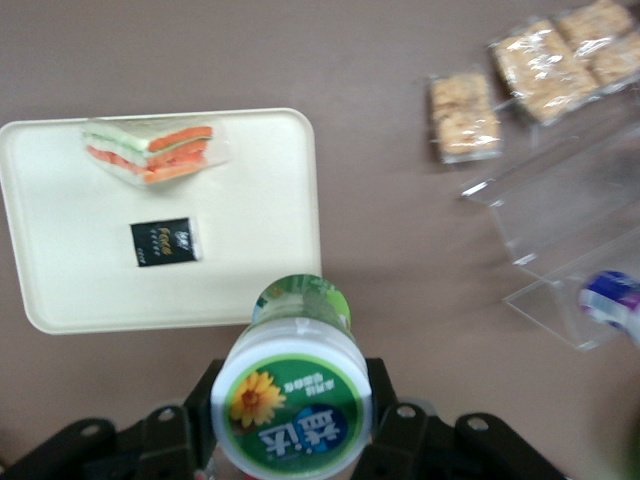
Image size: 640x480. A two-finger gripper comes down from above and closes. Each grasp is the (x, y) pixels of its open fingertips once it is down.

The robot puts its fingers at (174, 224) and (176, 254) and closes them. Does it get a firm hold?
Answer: No

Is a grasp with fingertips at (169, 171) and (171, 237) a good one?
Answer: No

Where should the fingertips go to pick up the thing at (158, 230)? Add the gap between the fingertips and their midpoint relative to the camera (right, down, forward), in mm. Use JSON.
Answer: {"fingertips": [[165, 210], [175, 268]], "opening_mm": 74, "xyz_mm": [-193, 0, 483]}

